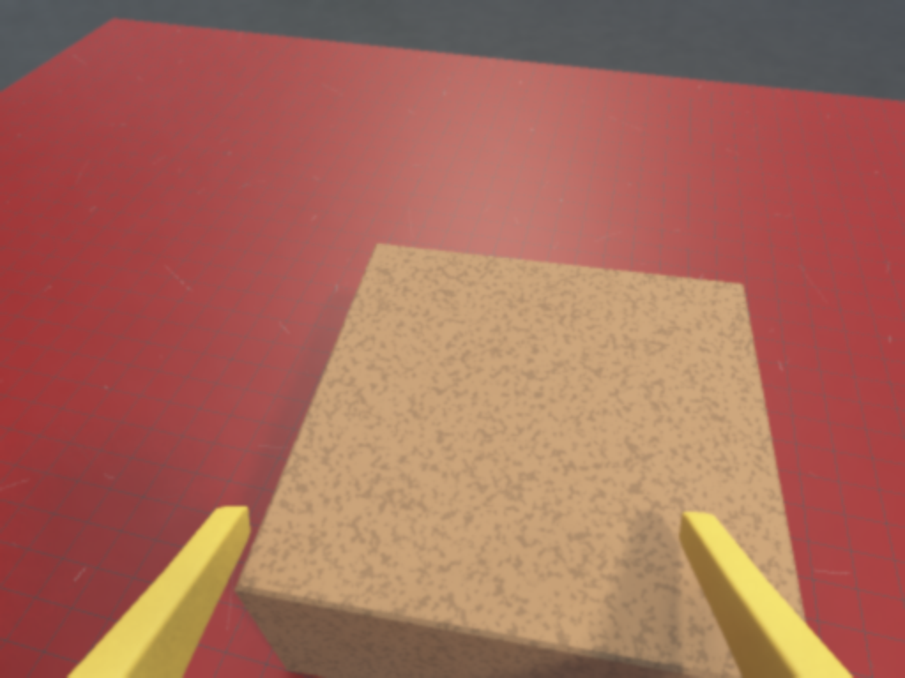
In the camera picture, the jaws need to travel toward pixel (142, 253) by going up.
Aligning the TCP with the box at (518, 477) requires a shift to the right.
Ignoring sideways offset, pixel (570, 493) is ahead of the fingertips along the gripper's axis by 1.3 cm.
